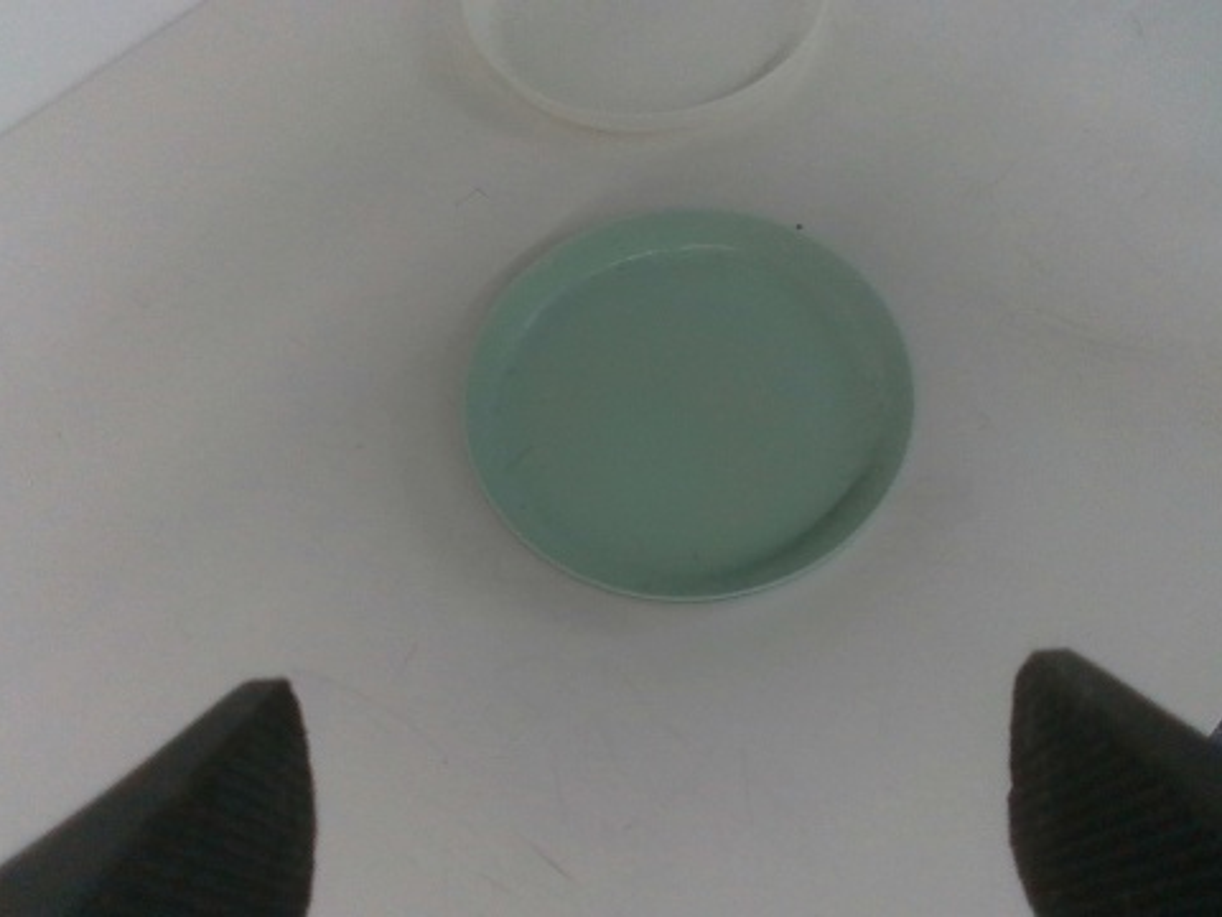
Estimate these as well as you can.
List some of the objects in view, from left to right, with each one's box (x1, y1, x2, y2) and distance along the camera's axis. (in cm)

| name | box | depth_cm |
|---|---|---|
| white plastic ring | [463, 0, 825, 132] | 62.6 |
| green plate | [466, 211, 911, 601] | 50.6 |

